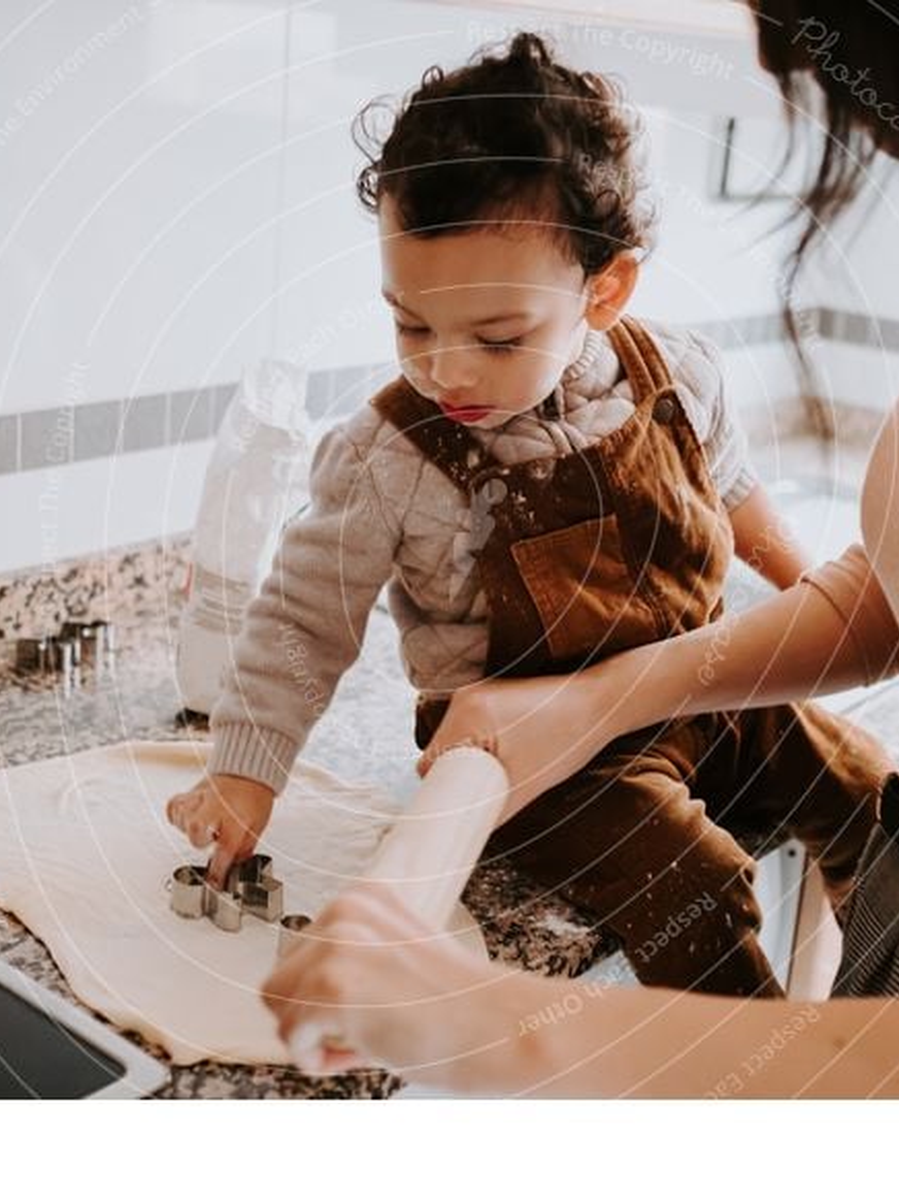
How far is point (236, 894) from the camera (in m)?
0.512
